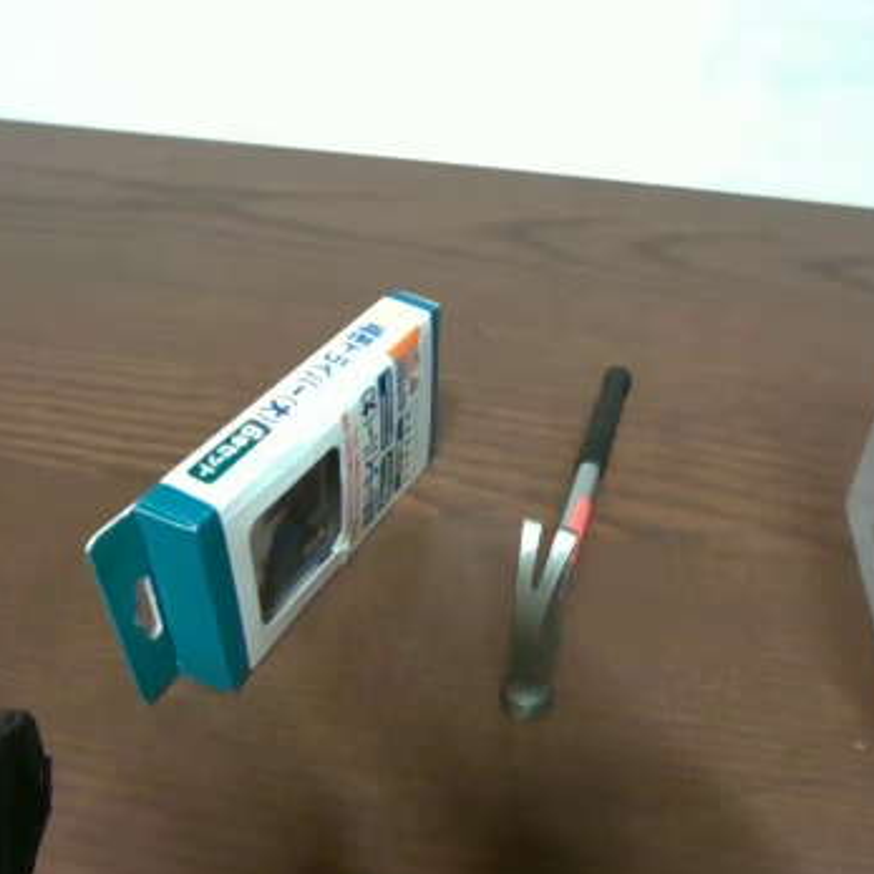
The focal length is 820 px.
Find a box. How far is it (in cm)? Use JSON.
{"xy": [215, 557], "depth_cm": 22.4}
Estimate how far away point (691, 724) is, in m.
0.266
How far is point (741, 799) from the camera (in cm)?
24.7
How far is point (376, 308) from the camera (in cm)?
29.4
